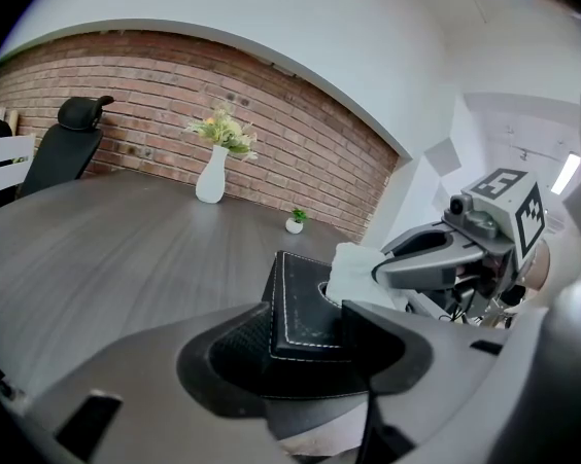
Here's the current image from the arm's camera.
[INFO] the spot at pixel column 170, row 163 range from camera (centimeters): 59.7
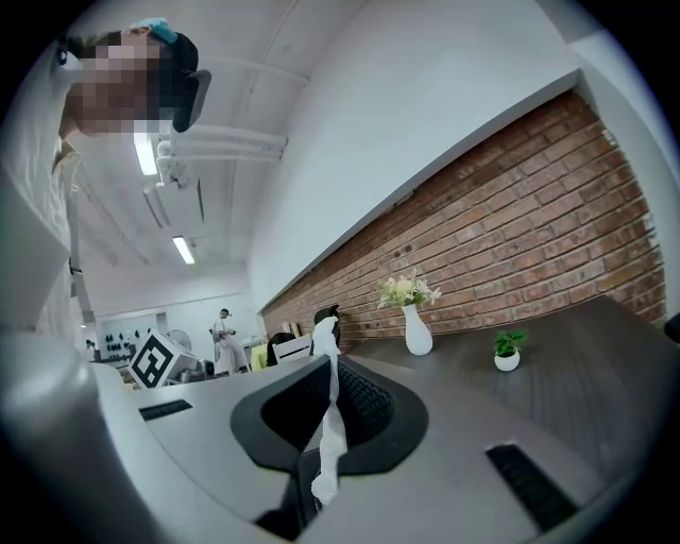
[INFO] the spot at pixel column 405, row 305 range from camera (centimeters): 60.2
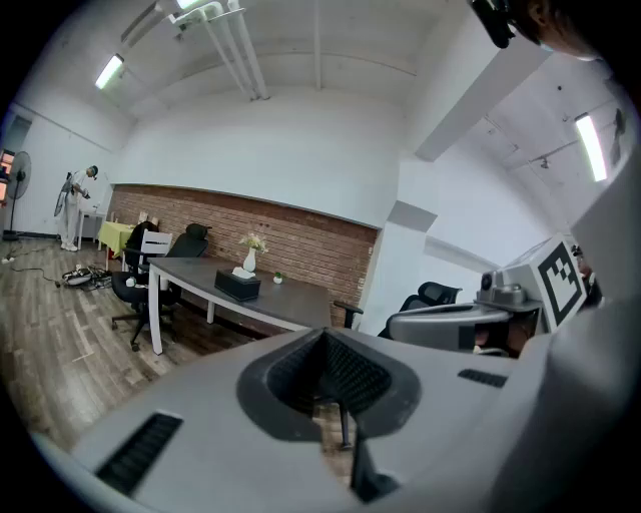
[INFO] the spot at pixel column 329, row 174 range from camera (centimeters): 131.5
